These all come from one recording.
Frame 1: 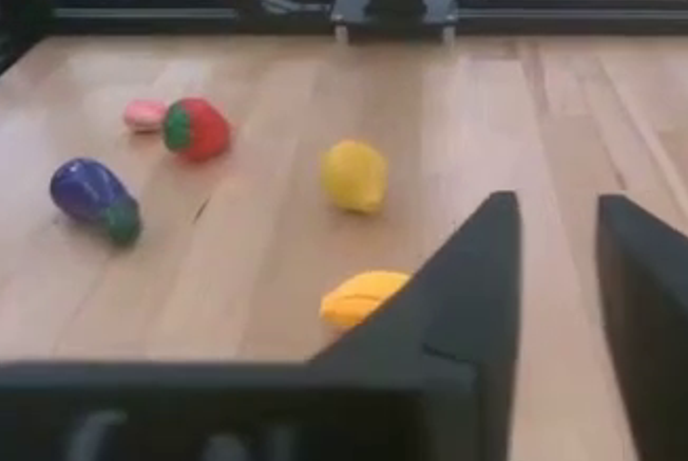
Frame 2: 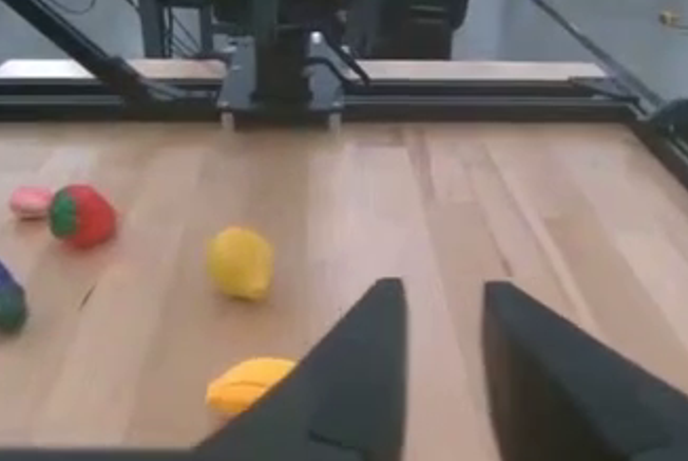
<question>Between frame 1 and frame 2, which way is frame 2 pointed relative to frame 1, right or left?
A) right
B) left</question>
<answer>A) right</answer>
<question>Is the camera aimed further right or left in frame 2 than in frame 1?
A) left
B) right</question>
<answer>B) right</answer>
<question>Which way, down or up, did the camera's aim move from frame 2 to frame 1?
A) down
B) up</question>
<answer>A) down</answer>
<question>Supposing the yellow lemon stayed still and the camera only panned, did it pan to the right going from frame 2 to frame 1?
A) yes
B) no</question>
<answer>B) no</answer>
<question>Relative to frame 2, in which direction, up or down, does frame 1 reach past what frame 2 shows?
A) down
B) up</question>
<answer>A) down</answer>
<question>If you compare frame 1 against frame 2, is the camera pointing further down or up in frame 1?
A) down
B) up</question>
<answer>A) down</answer>
